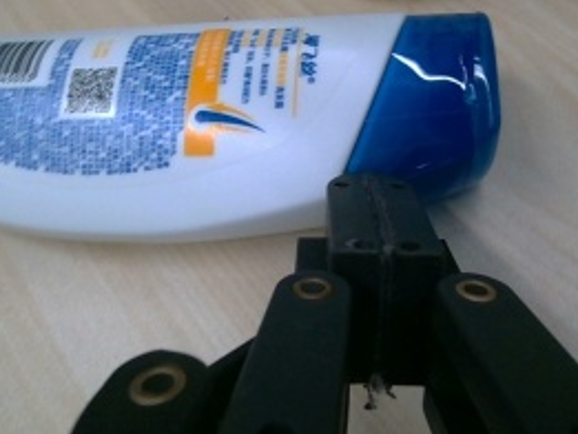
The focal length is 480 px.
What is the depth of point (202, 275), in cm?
13.0
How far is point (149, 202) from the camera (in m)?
0.117
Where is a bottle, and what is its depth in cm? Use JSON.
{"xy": [173, 133], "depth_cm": 11.5}
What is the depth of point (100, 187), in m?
0.117
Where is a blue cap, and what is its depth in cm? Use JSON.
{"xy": [428, 138], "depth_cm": 11.3}
